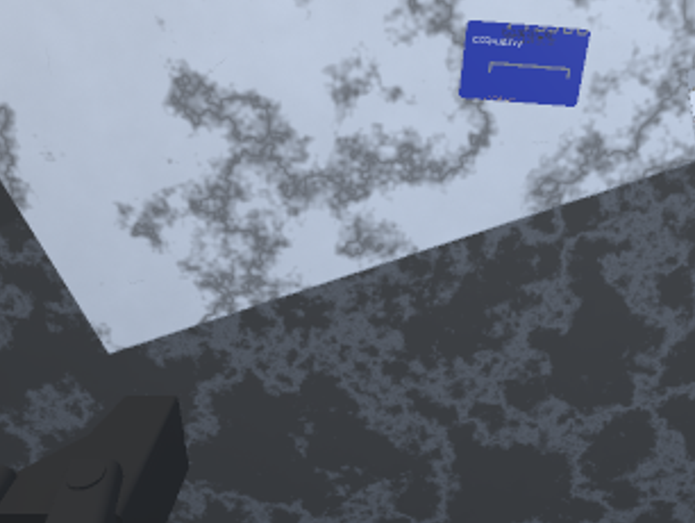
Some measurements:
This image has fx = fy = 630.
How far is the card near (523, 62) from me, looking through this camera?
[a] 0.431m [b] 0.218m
a

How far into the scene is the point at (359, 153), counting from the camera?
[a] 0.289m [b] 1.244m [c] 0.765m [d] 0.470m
d

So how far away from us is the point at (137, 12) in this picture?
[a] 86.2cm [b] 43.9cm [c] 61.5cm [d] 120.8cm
b

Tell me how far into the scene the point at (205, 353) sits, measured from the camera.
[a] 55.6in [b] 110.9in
a

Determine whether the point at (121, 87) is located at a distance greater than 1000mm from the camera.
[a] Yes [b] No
b

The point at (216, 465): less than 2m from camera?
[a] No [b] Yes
b

